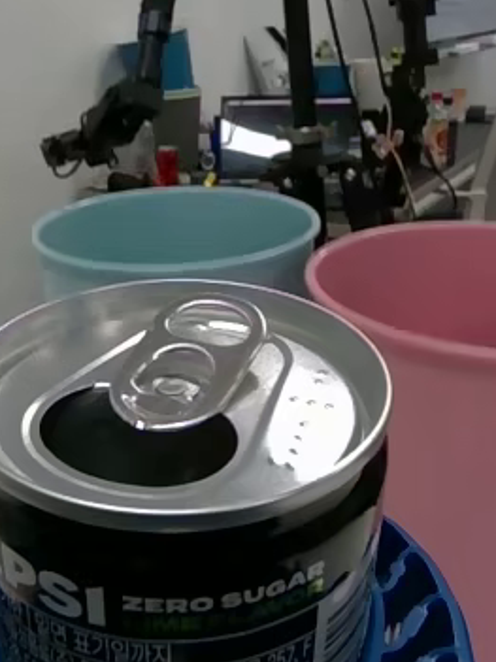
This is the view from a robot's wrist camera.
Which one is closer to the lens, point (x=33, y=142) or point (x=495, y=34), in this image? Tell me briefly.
That's point (x=33, y=142).

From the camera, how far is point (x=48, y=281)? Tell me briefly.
Somewhere near 38 centimeters.

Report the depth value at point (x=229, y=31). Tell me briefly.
Close to 238 centimeters.

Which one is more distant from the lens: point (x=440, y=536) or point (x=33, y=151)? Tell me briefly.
Point (x=33, y=151) is more distant.

